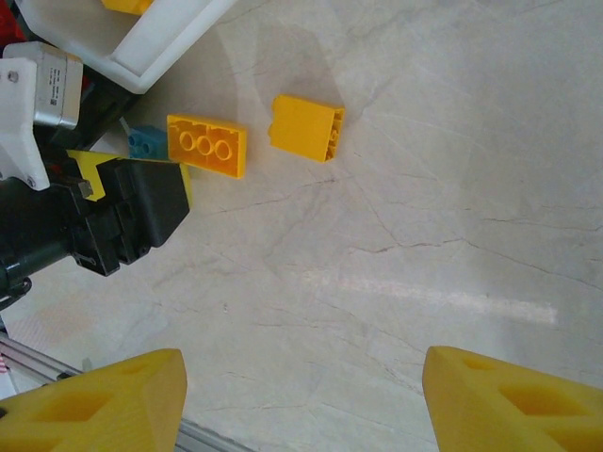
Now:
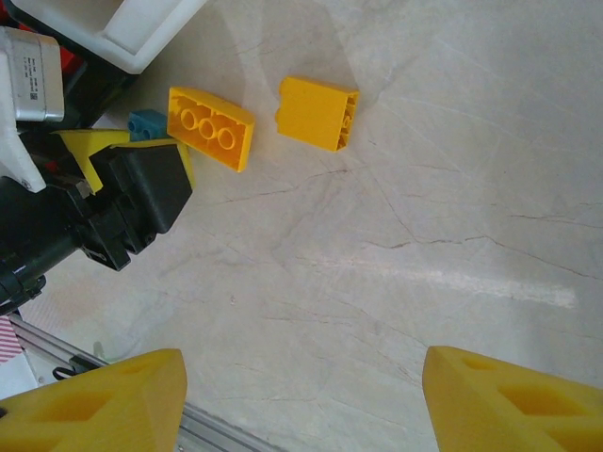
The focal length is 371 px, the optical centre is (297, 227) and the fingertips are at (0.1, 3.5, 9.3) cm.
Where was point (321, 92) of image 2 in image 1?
[311, 108]
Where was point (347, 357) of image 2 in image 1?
[336, 360]
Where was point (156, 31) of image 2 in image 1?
[161, 55]
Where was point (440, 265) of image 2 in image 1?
[421, 266]
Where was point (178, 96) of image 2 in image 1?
[176, 121]
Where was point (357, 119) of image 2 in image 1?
[344, 133]
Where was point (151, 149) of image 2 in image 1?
[155, 163]
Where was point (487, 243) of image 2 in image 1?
[463, 245]
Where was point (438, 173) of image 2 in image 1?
[417, 182]
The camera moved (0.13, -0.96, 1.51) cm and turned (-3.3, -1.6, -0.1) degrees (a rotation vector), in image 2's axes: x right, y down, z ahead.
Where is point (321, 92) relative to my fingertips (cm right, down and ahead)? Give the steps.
Match in image 1: (311, 108)
Lens distortion: small
Corrected for the turn = (311, 108) rotated by (3.3, 1.6, 0.1) degrees = (322, 84)
Parallax in y = 84 - 92 = -8 px, too small to triangulate
Estimated depth ~ 19.0 cm
Right of the camera = (x - centre x) * depth / focal length = (321 - 297) * 19.0 / 371 = 1.2 cm
Down from the camera = (y - centre y) * depth / focal length = (92 - 227) * 19.0 / 371 = -6.9 cm
From the fingertips = (right, down, depth) - fingertips = (1.2, -6.9, 19.0) - (0.1, 3.5, 9.3) = (1.1, -10.4, 9.7) cm
Between the fingers? no
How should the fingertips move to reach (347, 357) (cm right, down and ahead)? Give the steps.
Match in image 1: (336, 360)
Lens distortion: small
Corrected for the turn = (336, 360) rotated by (3.3, 1.6, 0.1) degrees = (345, 337)
Parallax in y = 337 - 357 = -20 px
Pixels from centre = 337 - 227 = 110 px
Depth = (focal length * move down - pixels from centre * move ahead) / parallax = (371 * (-0.96) - 110 * 1.51) / (-20) = (-356.16 - 166.1) / (-20) = -522.26 / (-20) = 26.1 cm
Right of the camera = (x - centre x) * depth / focal length = (347 - 297) * 26.1 / 371 = 3.5 cm
Down from the camera = (y - centre y) * depth / focal length = (357 - 227) * 26.1 / 371 = 9.1 cm
From the fingertips = (right, down, depth) - fingertips = (3.5, 9.1, 26.1) - (0.1, 3.5, 9.3) = (3.4, 5.6, 16.8) cm
Between the fingers? no
